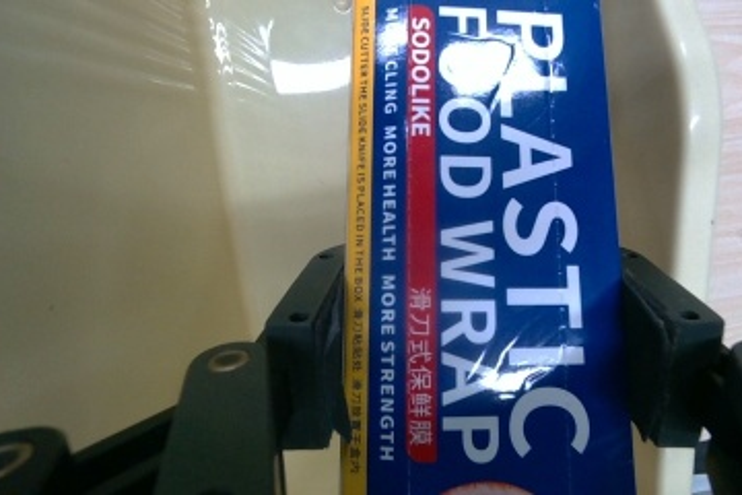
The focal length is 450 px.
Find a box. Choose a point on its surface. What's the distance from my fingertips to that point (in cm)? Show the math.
Where the fingertips would meet: pixel (469, 277), depth ~ 11.4 cm
Box: pixel (483, 382), depth ~ 8.1 cm
Forward = object depth - fingertip depth = 8.1 - 11.4 = -3.3 cm
Right of the fingertips ~ 0.0 cm
Down from the fingertips ~ 1.7 cm
Straight-line distance = sqrt(forward**2 + right**2 + down**2) = sqrt((-3.3)**2 + 0.0**2 + 1.7**2) = 3.7 cm
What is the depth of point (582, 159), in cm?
8.6
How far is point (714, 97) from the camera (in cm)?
9.6
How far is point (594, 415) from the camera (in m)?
0.082
